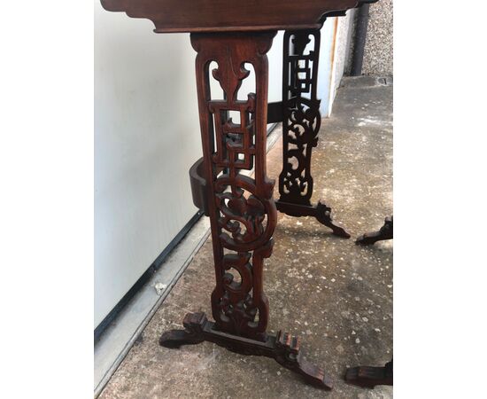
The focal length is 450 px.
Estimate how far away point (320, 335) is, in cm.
96.6
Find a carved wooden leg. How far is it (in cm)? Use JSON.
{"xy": [236, 205], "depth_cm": 78.1}
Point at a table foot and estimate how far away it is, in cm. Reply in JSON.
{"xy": [248, 347], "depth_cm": 89.0}
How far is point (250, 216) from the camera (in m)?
0.782
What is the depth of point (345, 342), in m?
0.951
